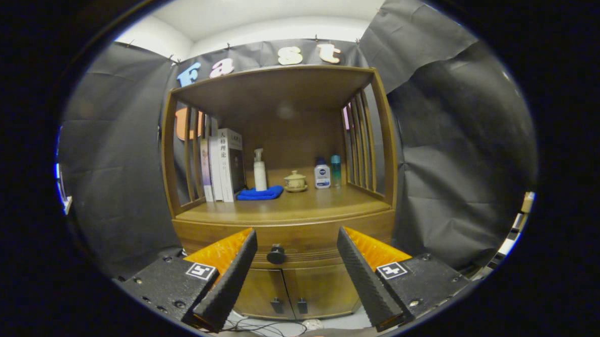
Find the blue cloth. Give the pixel, then the depth in meters. Not visible? Then just say N/A.
(x=259, y=193), 0.51 meters
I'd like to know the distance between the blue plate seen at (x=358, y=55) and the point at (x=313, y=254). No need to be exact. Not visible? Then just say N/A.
N/A
